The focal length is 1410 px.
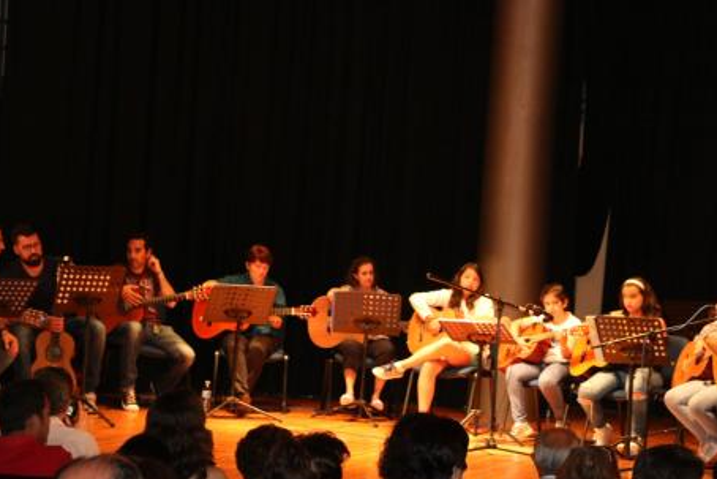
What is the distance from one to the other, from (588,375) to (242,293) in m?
2.42

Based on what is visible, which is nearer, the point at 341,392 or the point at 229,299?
the point at 229,299

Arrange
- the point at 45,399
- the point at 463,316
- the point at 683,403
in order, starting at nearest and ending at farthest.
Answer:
1. the point at 45,399
2. the point at 683,403
3. the point at 463,316

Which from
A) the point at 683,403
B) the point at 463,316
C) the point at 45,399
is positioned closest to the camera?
the point at 45,399

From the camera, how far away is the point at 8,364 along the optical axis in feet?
30.0

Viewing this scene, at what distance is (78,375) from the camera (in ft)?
33.8

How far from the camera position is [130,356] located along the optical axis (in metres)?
10.0

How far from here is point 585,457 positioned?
3.91 meters

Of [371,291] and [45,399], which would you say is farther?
[371,291]

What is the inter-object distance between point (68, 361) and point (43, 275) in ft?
1.94

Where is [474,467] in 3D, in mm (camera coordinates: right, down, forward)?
(669, 1312, 8118)

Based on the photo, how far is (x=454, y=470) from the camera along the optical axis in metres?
4.23

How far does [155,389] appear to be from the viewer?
34.7 ft

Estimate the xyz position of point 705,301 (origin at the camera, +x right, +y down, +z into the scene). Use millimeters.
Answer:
(2575, 457, 10439)

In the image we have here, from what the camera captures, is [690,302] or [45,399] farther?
[690,302]

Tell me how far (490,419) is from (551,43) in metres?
2.91

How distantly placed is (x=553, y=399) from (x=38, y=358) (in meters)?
3.43

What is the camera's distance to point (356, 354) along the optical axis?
34.4 ft

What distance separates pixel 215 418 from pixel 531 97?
3.33 meters

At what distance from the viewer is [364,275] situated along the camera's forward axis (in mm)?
10436

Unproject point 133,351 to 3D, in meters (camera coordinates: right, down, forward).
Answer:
(-1.60, 0.80, 10.07)

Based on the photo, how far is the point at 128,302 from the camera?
395 inches

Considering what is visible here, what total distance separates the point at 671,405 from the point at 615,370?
2.43 ft
